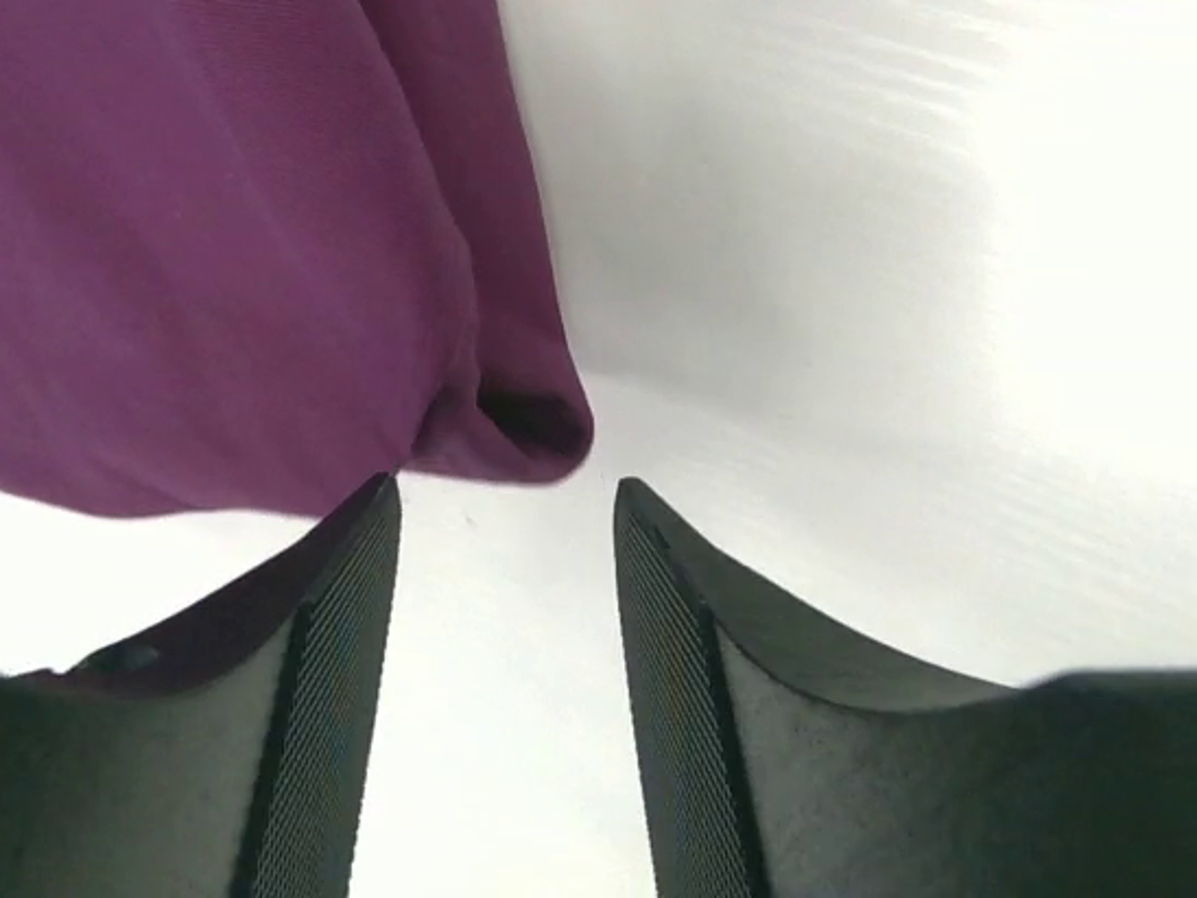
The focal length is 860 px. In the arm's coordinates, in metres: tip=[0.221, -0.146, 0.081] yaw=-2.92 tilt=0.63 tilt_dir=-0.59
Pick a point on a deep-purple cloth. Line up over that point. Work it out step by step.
Deep-purple cloth: at (160, 127)
Going straight down, the gripper lands at: (562, 438)
Gap right in the picture ≈ -0.068 m
Gap up in the picture ≈ 0.058 m
Picture right, in the arm's axes = (cos(yaw), sin(yaw)) = (cos(-2.92), sin(-2.92)) = (-0.976, -0.220)
Picture up, in the arm's axes = (-sin(yaw), cos(yaw)) = (0.220, -0.976)
Move = gap right × picture right + gap up × picture up = -0.068 × (-0.976, -0.220) + 0.058 × (0.220, -0.976) = (0.079, -0.042) m
Goal = tip + move = (0.221, -0.146) + (0.079, -0.042) = (0.300, -0.188) m
Length of the move = √(0.079² + (-0.042)²) = 0.089 m
Lined up to begin with (within 0.02 m)? 0.089 ≥ 0.02, so no
